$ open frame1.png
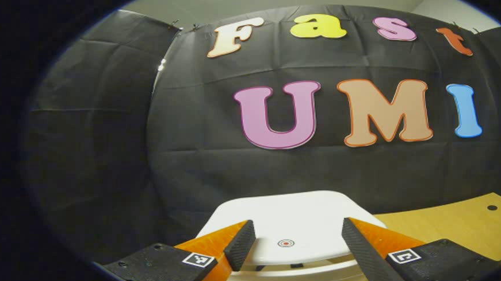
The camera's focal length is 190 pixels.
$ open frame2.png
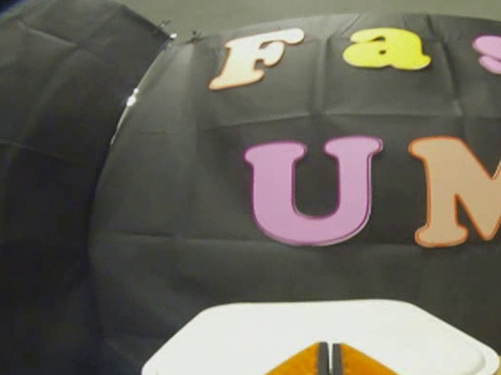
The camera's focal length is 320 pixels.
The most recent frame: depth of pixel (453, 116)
Approx. 54.1 cm.

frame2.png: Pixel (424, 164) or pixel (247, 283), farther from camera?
Pixel (247, 283).

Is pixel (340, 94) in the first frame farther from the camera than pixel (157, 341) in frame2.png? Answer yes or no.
No.

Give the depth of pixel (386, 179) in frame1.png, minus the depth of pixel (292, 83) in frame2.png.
-24.8 cm.

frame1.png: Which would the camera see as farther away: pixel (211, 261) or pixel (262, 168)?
Pixel (262, 168).

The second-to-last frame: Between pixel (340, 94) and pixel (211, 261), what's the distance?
Approx. 60.2 cm.

